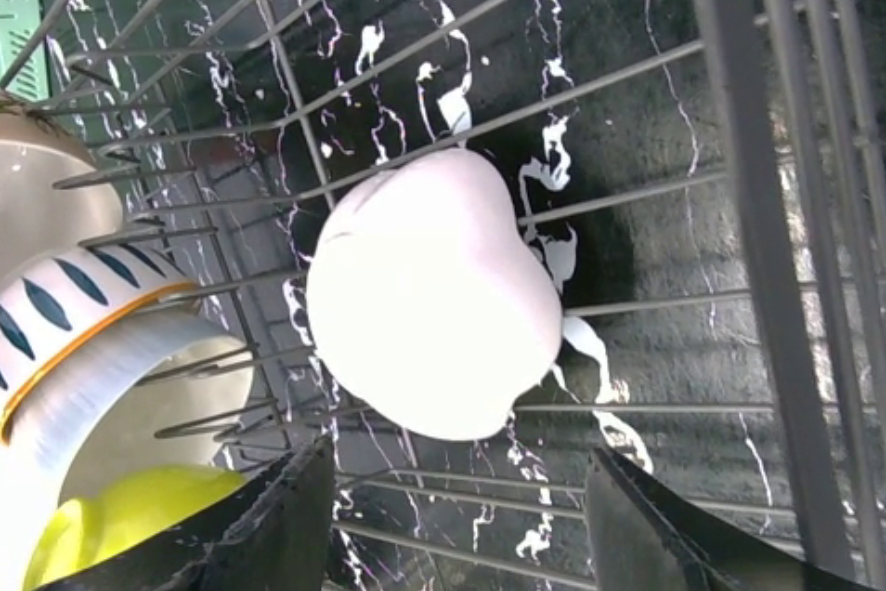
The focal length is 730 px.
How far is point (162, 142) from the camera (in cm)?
38.0
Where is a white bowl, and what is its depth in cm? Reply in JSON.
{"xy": [86, 426], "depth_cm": 26.9}
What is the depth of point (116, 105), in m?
0.404
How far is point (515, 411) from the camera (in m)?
0.289
